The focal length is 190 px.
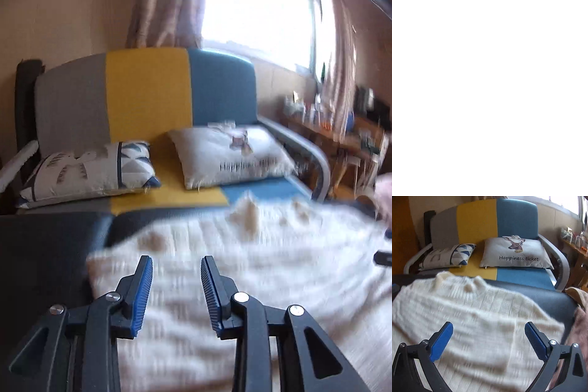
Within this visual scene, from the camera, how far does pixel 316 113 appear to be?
1048 millimetres

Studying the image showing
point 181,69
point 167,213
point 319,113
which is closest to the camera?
point 167,213

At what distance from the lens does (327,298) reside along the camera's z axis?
0.457ft

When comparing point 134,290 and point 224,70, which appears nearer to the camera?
point 134,290

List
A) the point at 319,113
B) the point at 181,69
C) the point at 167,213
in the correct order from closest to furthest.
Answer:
the point at 167,213 < the point at 181,69 < the point at 319,113

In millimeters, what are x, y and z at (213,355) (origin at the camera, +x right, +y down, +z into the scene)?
(16, 114, 101)

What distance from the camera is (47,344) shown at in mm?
35

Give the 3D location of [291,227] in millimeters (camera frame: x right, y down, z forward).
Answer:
(134, 42, 240)

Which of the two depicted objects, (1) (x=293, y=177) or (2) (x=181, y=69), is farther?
(1) (x=293, y=177)

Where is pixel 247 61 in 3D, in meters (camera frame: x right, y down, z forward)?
(0.307, -0.752, 0.837)

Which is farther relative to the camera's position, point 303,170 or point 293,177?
point 303,170

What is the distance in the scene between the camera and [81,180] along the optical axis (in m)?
0.52

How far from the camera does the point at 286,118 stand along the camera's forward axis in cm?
119.3

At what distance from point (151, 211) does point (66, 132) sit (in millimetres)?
721

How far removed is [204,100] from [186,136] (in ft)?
0.76

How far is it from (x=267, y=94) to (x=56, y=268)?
4.818ft

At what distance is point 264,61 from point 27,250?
1543 millimetres

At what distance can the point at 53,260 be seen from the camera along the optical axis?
180 mm

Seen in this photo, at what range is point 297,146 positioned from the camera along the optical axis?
0.73m

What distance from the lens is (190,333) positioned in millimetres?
116

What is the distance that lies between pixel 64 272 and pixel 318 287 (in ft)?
0.93

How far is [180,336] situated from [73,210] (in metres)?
0.56

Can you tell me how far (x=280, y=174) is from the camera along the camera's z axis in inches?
31.00
